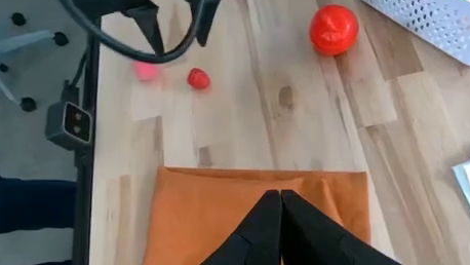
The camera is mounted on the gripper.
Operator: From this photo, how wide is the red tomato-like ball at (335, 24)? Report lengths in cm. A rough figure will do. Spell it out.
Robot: Five centimetres.
